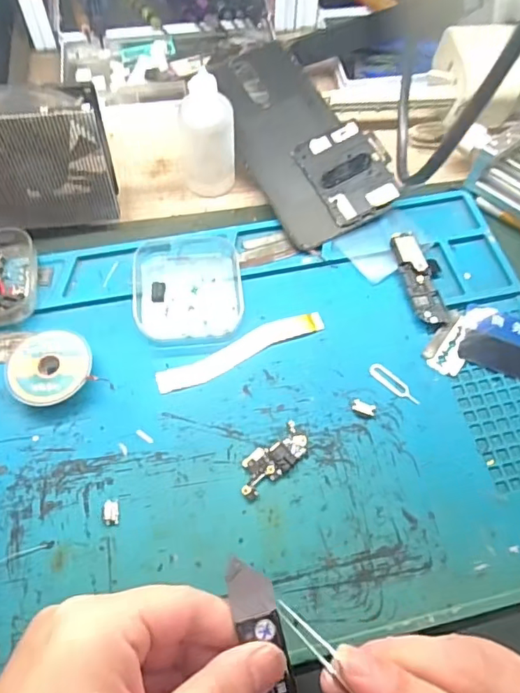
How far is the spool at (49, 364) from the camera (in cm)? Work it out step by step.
Edges: (5, 367), (92, 367)
Physical size ≈ 4.8 cm
Size in pixels = 92 - 5 = 87 px
Focal length ≈ 530 px
Depth = focal length · physical size / size in pixels = 530 · 4.8 / 87 = 29.2 cm
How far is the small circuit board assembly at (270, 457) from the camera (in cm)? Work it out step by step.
Edges: (240, 491), (307, 438)
Physical size ≈ 4.4 cm
Size in pixels = √((307 - 240)² + (491 - 438)²) = 85 px
Depth = focal length · physical size / size in pixels = 530 · 4.4 / 85 = 27.4 cm
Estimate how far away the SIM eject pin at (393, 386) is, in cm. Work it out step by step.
Edges: (370, 366), (419, 404)
Physical size ≈ 3.5 cm
Size in pixels = √((419 - 370)² + (404 - 366)²) = 62 px
Depth = focal length · physical size / size in pixels = 530 · 3.5 / 62 = 29.9 cm
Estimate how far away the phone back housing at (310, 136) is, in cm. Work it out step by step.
Edges: (246, 50), (358, 227)
Physical size ≈ 14.5 cm
Size in pixels = √((358 - 246)² + (227 - 50)²) = 209 px
Depth = focal length · physical size / size in pixels = 530 · 14.5 / 209 = 36.8 cm
